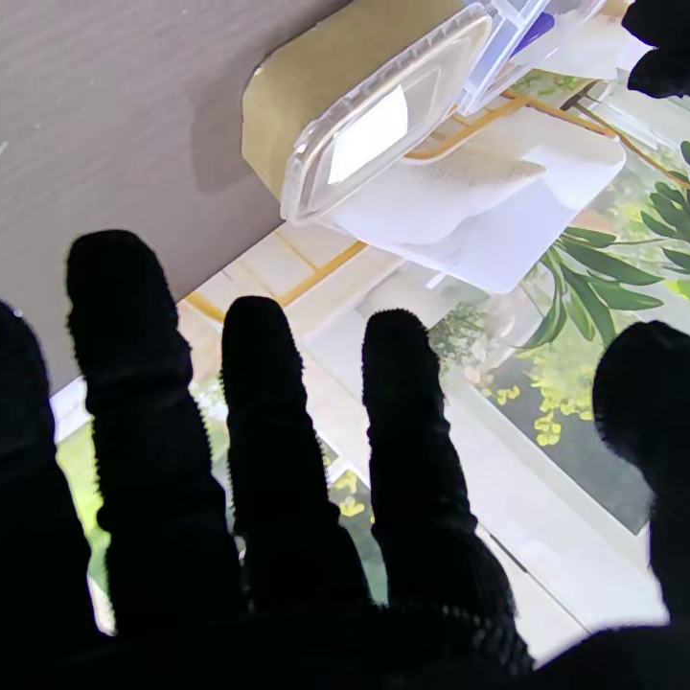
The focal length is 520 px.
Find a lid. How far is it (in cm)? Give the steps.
Location: (416, 78)
Opposite edges: (281, 197), (486, 37)
Span in pixels = sqrt((486 - 281)^2 + (197 - 37)^2) = 260 px
True span ≈ 17.4 cm
Depth = focal length * true span / span in pixels = 520 * 17.4 / 260 = 34.8 cm
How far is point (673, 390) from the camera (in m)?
0.071
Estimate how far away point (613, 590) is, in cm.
40.5
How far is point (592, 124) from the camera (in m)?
0.636
